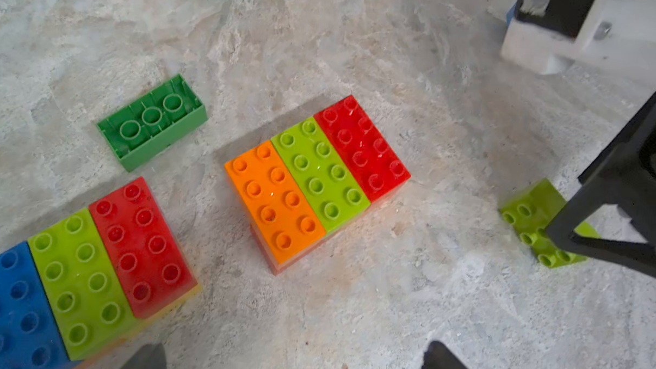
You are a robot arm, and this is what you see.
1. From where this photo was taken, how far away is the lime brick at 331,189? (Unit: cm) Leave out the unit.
21.1
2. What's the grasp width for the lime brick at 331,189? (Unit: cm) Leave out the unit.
2.9
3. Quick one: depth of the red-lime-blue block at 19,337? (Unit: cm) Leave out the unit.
17.0
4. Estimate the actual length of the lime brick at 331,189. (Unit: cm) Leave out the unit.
6.2
